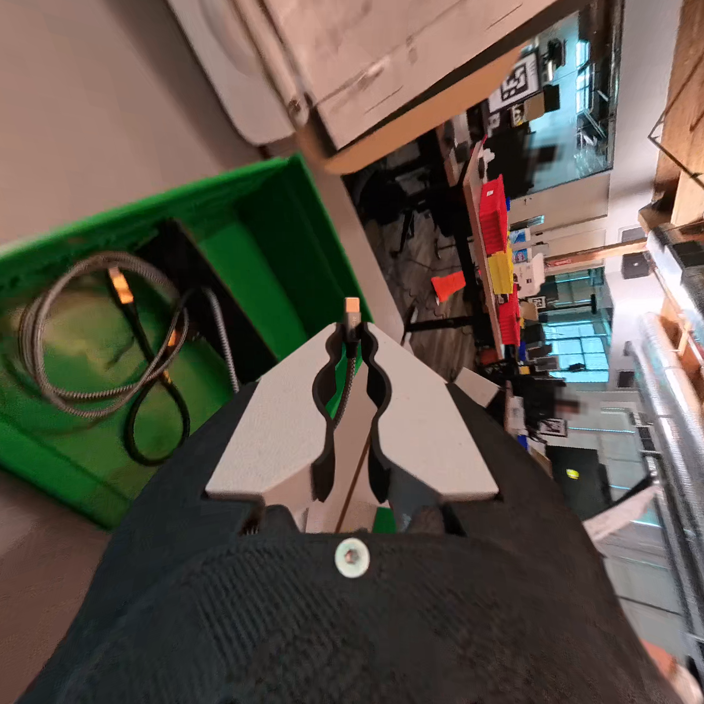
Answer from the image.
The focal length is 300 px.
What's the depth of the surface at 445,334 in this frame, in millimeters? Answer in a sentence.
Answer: The z-distance from the camera to the surface at 445,334 is 3714 mm.
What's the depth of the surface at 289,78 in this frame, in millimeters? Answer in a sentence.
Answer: The z-distance from the camera to the surface at 289,78 is 264 mm.
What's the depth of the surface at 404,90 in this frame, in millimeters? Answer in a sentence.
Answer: The z-distance from the camera to the surface at 404,90 is 290 mm.
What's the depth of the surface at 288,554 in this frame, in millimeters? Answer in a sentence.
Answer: The z-distance from the camera to the surface at 288,554 is 50 mm.
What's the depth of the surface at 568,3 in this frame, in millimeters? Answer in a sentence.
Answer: The z-distance from the camera to the surface at 568,3 is 270 mm.
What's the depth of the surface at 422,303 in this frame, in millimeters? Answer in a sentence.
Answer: The z-distance from the camera to the surface at 422,303 is 3006 mm.
